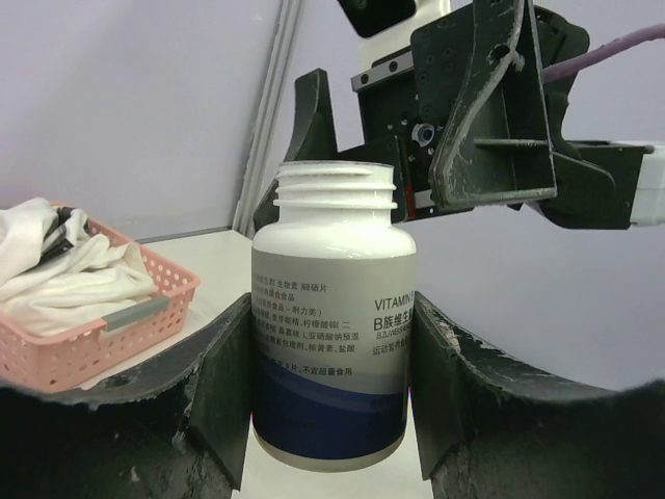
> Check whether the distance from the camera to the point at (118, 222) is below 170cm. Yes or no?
Yes.
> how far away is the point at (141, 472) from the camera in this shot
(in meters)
Approximately 0.061m.
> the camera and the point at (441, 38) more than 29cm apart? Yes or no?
No.
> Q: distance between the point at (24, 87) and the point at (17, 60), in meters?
Approximately 0.033m.
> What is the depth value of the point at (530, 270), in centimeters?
Approximately 67.8cm.
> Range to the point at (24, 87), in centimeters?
Approximately 52.7cm.
